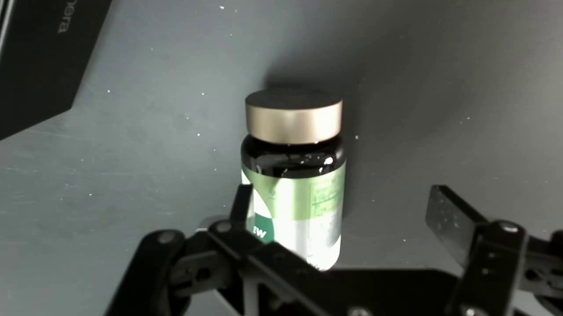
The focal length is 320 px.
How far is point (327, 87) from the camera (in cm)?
21.9
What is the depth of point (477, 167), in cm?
24.1
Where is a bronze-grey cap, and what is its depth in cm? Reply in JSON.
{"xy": [294, 115], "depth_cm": 17.2}
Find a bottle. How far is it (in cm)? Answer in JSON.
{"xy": [292, 148], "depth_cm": 18.2}
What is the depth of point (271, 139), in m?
0.180
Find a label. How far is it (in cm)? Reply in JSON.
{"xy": [296, 204], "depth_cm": 19.1}
